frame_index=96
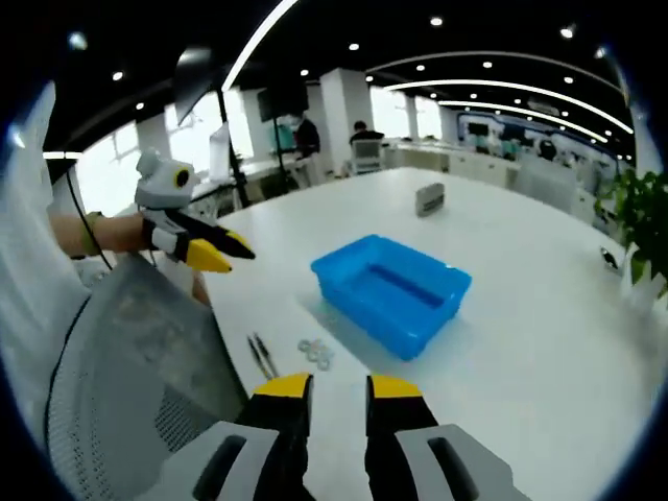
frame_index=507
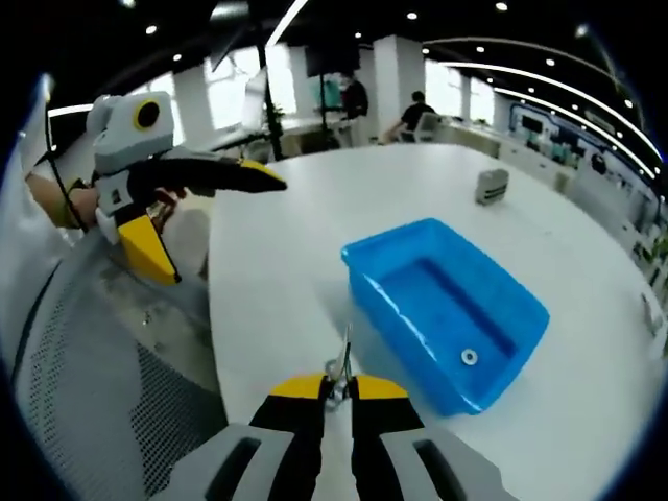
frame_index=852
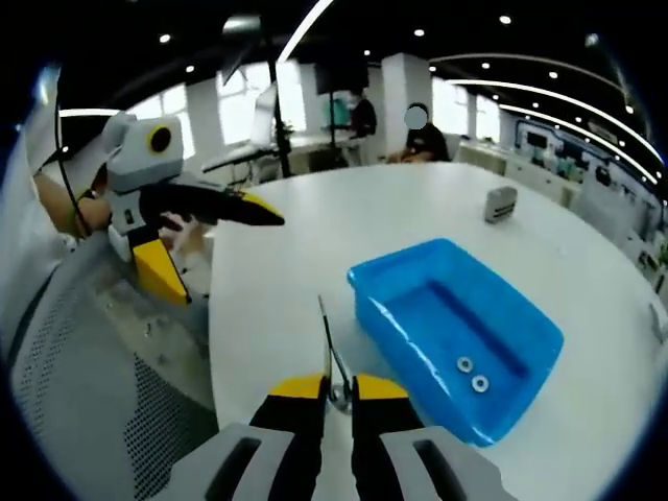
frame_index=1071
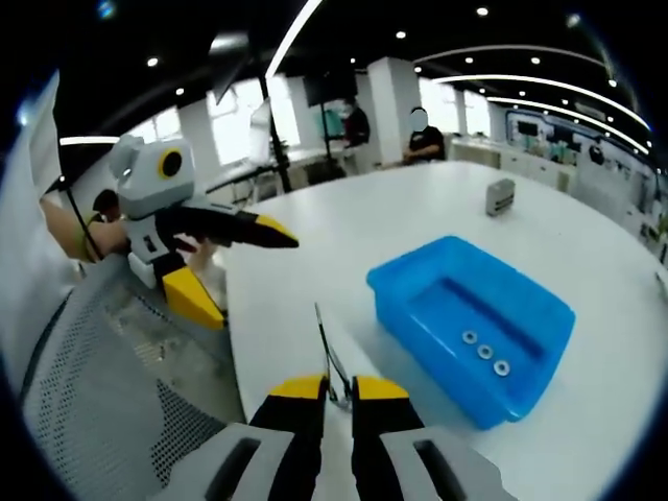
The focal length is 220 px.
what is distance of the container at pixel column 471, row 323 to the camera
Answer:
182 millimeters
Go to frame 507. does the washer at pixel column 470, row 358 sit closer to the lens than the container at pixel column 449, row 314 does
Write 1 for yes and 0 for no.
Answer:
1
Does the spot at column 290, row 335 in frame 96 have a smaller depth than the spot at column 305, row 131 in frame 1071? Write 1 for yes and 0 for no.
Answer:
1
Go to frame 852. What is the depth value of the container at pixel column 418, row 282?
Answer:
228 millimeters
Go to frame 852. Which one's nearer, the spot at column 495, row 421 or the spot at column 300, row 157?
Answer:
the spot at column 495, row 421
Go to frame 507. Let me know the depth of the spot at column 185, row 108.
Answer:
2338 millimeters
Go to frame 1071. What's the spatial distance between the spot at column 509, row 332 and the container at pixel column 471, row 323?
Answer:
42 millimeters
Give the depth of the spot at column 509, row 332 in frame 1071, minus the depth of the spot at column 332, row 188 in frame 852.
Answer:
-391 millimeters
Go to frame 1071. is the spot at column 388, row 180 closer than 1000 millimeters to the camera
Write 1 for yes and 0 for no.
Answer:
1
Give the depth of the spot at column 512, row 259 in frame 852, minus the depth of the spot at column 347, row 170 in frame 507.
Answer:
-256 millimeters
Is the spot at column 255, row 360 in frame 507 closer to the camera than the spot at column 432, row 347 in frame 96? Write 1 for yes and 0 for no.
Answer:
1
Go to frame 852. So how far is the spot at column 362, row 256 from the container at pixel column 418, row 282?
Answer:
90 millimeters
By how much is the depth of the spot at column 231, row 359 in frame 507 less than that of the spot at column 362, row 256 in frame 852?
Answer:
122 millimeters
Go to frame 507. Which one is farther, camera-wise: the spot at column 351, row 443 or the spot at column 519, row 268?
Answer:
the spot at column 519, row 268
